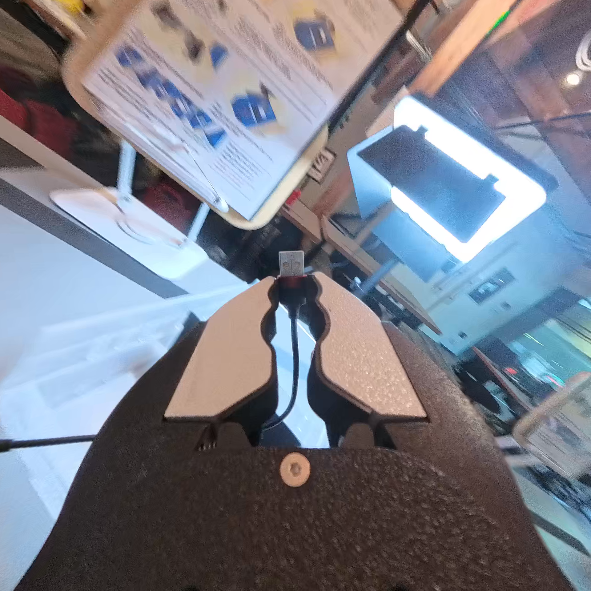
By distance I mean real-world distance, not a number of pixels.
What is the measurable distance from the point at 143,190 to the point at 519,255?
6.006 metres

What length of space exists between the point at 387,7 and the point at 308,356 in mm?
593

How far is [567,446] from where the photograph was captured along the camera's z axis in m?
0.627

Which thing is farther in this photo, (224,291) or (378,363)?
(224,291)

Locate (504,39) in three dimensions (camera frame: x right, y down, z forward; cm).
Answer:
(231.1, -282.4, 273.9)

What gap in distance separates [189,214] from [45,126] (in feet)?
2.835

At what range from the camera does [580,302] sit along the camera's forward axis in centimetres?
449.0

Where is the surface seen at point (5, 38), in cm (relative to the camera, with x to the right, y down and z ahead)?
(-277.7, -246.4, 237.3)

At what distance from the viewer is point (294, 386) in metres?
0.168

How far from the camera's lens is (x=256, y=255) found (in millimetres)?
2305

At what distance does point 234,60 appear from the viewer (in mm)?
368

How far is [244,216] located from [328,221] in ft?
6.300

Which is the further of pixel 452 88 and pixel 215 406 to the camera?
pixel 452 88

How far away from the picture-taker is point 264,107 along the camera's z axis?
0.385 m

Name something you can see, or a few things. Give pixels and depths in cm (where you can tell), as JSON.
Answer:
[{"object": "printed sheet", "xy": [207, 96], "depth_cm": 37.0}, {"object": "usb cable", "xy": [293, 345]}]

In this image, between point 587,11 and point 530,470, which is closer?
point 587,11

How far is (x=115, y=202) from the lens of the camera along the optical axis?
1.569 feet

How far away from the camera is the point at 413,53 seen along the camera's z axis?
343.5 cm
